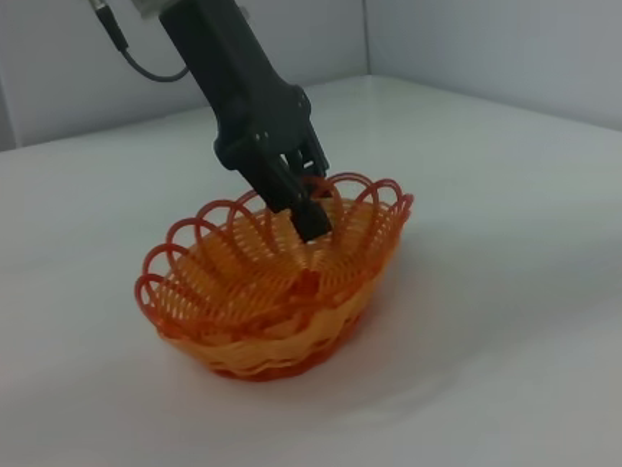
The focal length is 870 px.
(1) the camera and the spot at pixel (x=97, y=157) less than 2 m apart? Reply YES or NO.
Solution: YES
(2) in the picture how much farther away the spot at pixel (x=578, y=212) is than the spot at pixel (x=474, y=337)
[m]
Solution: 0.128 m
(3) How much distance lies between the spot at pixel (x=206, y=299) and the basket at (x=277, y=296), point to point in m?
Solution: 0.036 m
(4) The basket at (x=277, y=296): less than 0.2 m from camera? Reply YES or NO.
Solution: NO
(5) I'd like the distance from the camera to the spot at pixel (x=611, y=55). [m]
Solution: 0.676 m
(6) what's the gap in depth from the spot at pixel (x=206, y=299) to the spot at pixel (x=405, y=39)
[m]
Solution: 0.491 m
